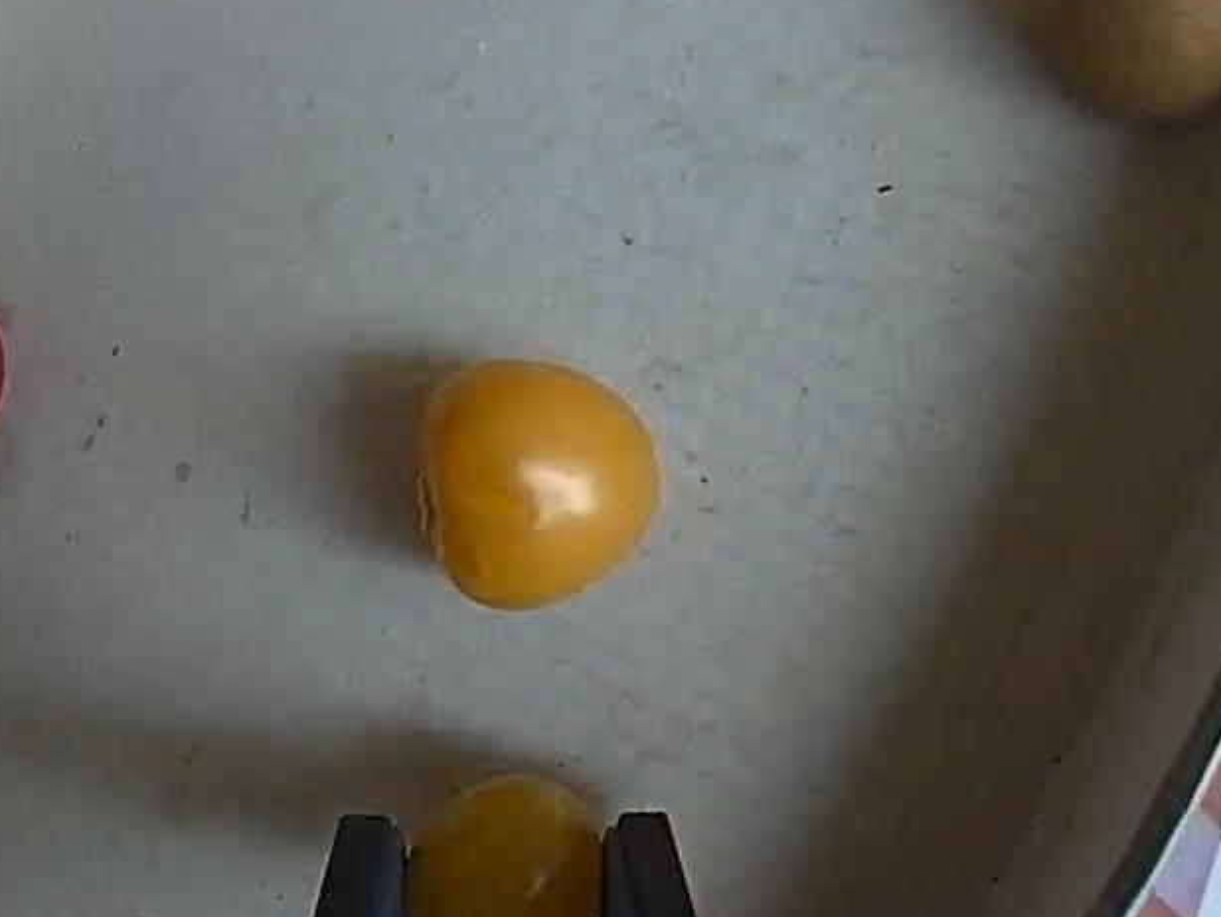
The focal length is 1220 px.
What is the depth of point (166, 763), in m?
0.147
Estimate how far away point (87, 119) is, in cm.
14.8
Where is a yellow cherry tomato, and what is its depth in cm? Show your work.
Position in the image: (528, 463)
Edges: (538, 364), (538, 607)
Apparent size = 607 − 364 = 243 px
Actual size ≈ 2.3 cm
Distance from the camera = focal length × actual size ÷ apparent size = 1220 × 2.3 ÷ 243 = 11.5 cm
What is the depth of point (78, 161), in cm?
14.9
